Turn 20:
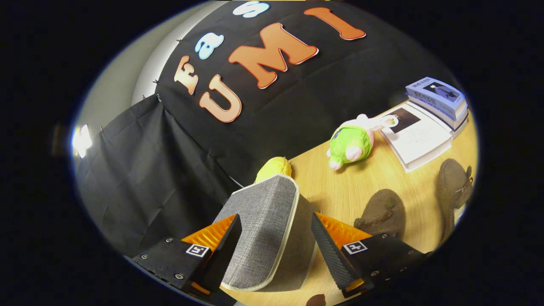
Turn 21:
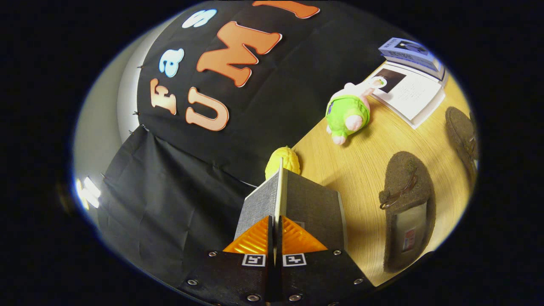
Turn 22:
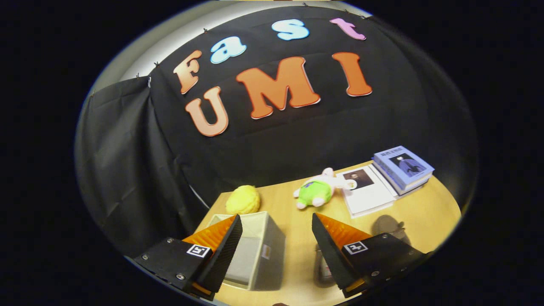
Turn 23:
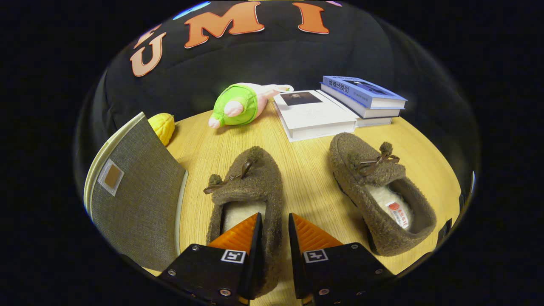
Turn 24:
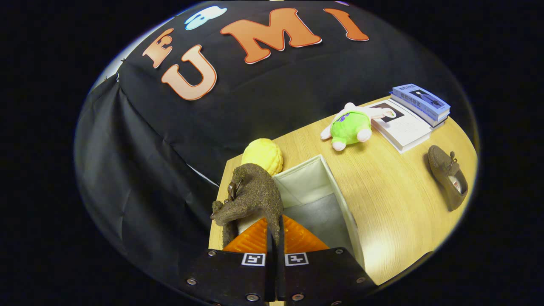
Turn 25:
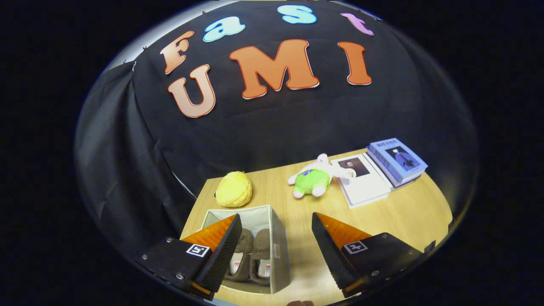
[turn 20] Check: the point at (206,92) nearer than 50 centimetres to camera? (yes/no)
No.

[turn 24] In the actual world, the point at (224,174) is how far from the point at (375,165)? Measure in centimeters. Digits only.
65.9

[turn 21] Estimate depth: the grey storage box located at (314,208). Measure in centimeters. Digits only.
20.6

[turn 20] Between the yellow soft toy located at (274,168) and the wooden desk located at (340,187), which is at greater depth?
yellow soft toy

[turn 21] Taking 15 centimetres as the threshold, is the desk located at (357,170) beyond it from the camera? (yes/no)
Yes.

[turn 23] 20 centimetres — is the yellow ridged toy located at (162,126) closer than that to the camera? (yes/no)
No.

